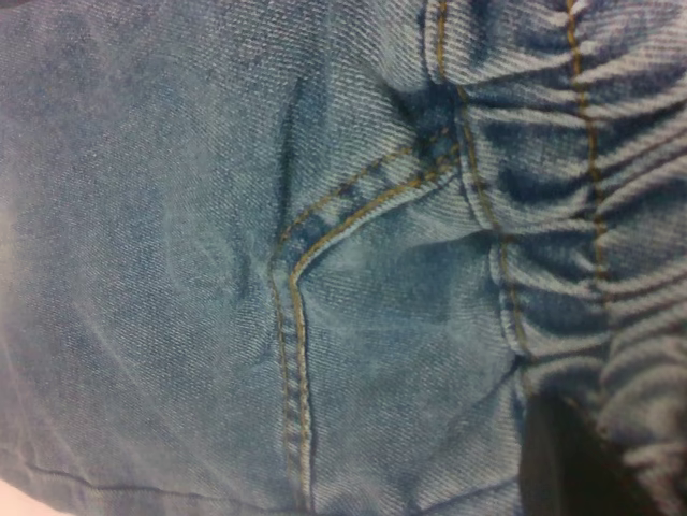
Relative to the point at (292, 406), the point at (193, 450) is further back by 3 centimeters.
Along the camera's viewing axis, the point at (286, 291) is 17 centimeters out.
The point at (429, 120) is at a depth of 13 centimeters.
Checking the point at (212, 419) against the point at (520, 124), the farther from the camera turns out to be the point at (212, 419).
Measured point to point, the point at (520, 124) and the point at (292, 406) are 10 centimeters apart.
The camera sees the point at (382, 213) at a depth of 14 centimeters.
